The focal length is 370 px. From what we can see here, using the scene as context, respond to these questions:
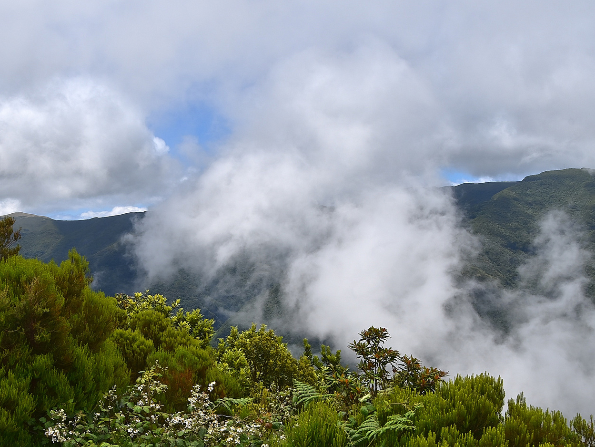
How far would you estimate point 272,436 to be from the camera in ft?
15.4

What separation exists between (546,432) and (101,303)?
21.7 ft

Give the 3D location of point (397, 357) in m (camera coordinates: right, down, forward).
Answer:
(1.85, 2.56, 7.34)

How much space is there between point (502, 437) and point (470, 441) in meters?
0.29

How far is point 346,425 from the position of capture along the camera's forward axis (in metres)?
4.29

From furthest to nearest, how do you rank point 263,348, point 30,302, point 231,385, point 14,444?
1. point 263,348
2. point 231,385
3. point 30,302
4. point 14,444

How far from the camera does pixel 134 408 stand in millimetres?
4926

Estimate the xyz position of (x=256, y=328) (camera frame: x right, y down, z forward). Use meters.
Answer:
(-2.01, 4.90, 17.04)

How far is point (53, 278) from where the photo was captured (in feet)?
18.7

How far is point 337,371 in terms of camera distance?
7.06m

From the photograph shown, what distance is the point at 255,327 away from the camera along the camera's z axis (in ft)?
54.6

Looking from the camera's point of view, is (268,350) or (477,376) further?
(268,350)

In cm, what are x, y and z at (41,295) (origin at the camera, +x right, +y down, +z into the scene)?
(-367, 103, 490)

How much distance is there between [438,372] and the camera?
6156 millimetres

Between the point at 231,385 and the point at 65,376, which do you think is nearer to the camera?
the point at 65,376

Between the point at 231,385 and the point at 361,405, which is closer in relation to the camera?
the point at 361,405

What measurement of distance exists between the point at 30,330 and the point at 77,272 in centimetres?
167

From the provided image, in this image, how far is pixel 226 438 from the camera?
4700mm

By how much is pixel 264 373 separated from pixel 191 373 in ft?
28.3

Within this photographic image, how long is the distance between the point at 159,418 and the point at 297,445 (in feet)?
8.50

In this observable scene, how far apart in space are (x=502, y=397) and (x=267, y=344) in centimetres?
1150

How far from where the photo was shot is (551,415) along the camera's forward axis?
447 centimetres

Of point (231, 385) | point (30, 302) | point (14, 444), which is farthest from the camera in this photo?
point (231, 385)
